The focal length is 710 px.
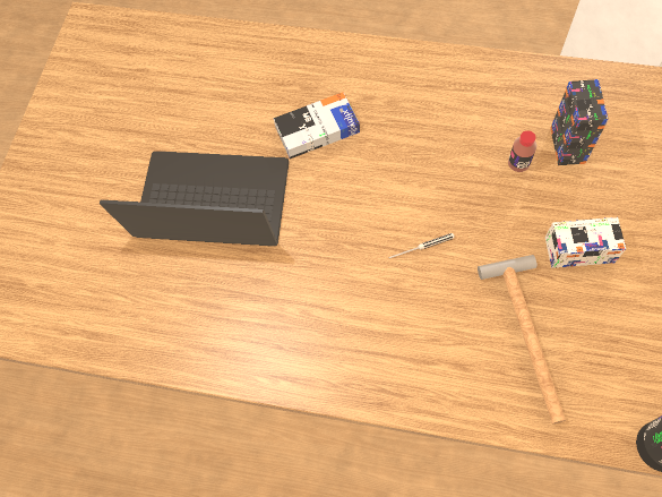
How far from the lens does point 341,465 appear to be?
6.672 ft

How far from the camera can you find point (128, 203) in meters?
1.292

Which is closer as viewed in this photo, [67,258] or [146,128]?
[67,258]

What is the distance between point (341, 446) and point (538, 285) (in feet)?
2.989

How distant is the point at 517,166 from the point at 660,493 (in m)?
1.094

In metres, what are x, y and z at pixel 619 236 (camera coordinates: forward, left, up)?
(1.347, -0.545, 0.024)

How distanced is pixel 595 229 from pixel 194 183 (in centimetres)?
81.5

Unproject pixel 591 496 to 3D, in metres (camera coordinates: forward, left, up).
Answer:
(1.964, -0.715, -0.680)

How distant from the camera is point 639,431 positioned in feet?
4.129

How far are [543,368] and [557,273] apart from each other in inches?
8.06

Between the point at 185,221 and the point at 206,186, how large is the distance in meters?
0.178

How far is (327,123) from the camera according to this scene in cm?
152.4

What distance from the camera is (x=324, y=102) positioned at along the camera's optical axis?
154.7cm

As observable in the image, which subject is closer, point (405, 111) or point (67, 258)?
point (67, 258)

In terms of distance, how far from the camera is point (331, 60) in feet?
5.379

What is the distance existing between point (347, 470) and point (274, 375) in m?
0.801

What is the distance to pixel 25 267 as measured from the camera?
1.466 m

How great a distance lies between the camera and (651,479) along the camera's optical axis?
1.973 m

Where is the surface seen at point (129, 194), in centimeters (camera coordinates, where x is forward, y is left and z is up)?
(152.4, 43.0, 11.6)

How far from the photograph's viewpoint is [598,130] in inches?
54.25
